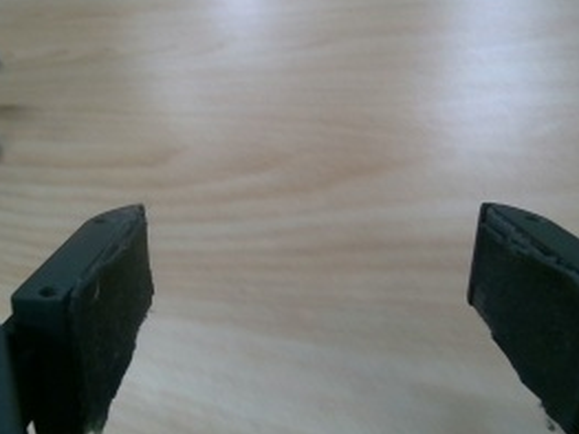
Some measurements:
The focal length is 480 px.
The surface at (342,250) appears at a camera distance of 17.2 cm.
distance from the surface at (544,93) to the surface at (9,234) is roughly 24.1 cm
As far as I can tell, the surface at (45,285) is 6.9 cm from the camera.
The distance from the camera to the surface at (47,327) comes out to 6.6 cm.
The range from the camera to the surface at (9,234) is 20.6 cm.
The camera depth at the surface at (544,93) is 20.7 cm.
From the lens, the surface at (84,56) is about 31.3 cm away.
